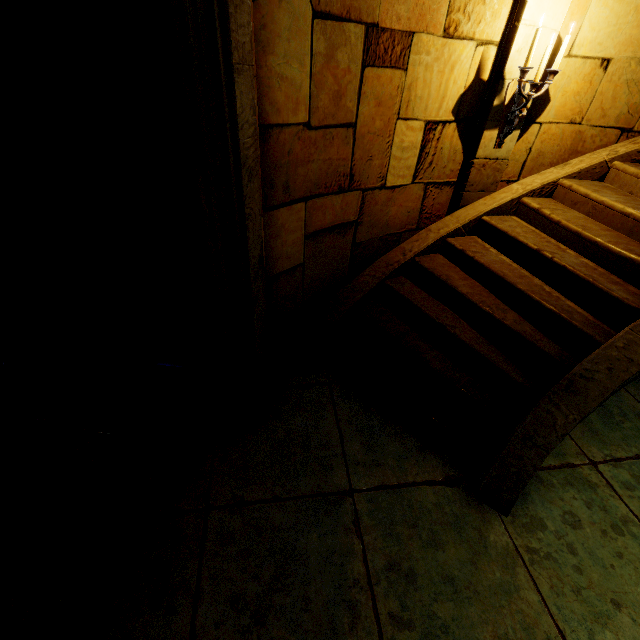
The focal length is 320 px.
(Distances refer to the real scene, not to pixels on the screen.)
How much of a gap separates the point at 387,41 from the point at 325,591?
165 inches

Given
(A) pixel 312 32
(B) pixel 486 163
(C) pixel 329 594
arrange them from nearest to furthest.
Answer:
(C) pixel 329 594
(A) pixel 312 32
(B) pixel 486 163

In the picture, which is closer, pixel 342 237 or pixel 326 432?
pixel 326 432

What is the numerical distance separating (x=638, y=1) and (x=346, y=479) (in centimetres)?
528

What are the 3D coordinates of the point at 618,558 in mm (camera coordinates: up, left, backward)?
(-1738, -2175, -2332)

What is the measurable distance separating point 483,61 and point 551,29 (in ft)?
2.04

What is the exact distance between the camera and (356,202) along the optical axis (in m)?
3.46

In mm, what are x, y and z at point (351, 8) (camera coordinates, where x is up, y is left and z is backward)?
(2299, -232, -2361)

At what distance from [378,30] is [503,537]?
4.07 m

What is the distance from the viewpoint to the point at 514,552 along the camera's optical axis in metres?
2.32

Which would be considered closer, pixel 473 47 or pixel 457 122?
pixel 473 47

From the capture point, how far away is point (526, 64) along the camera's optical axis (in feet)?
9.85

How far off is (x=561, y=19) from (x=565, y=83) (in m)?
0.66

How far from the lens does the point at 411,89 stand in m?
3.06

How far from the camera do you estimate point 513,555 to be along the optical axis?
2.30 m

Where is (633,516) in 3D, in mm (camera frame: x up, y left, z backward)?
(-1577, -2516, -2568)

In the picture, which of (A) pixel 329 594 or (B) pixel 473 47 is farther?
(B) pixel 473 47

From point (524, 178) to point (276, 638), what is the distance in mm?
5024

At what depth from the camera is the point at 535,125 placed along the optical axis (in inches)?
146

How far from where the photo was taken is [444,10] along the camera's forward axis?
2789mm

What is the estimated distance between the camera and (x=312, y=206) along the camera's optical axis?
3.08m

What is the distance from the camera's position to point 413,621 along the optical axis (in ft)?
6.54

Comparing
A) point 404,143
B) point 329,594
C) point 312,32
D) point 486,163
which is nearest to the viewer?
point 329,594
